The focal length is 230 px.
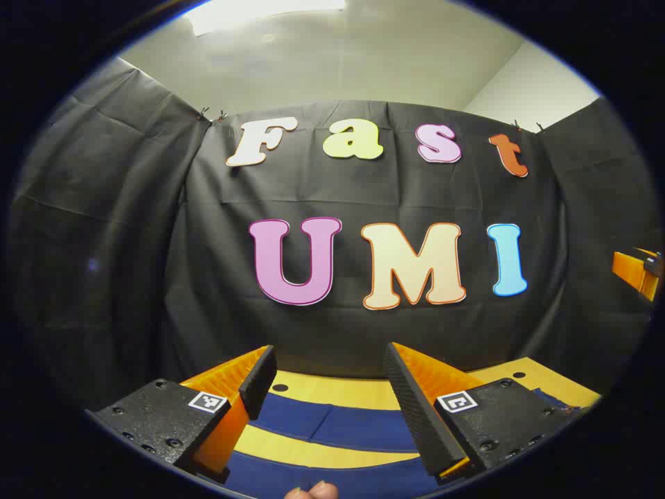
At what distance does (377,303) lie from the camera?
2.185 ft

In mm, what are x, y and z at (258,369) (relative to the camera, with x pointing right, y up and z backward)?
(-38, -69, -94)

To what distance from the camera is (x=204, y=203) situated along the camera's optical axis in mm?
787

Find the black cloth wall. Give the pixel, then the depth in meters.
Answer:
(375, 326), 0.662 meters

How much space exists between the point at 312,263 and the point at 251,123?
826 mm

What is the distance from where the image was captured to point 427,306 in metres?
0.655

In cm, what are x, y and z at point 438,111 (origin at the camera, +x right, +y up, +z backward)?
(52.1, 77.5, -80.0)

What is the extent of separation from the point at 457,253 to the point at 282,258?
0.595 m

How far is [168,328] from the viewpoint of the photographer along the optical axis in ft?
2.375

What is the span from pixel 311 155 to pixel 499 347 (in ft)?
3.720

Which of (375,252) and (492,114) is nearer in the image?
(375,252)

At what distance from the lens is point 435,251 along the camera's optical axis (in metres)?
0.674

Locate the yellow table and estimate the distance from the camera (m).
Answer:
(333, 390), 0.551 m

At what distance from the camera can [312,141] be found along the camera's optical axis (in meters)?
0.796

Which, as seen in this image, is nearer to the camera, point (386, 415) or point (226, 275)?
point (386, 415)

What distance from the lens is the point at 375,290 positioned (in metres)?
0.670

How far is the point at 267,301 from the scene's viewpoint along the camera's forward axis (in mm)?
706

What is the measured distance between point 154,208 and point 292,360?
0.866 m

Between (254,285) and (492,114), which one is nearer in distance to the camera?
(254,285)
